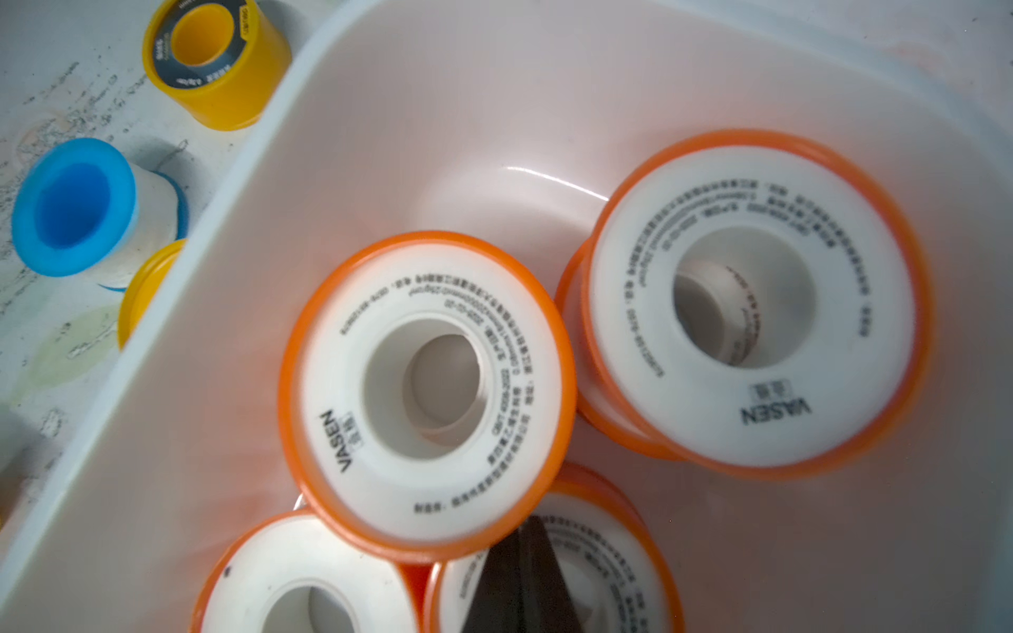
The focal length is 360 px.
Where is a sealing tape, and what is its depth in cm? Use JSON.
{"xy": [754, 333], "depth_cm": 9.3}
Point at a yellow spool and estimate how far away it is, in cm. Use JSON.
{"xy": [145, 282], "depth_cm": 14.0}
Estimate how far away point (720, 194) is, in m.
0.083
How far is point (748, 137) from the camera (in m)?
0.084
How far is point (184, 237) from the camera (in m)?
0.161
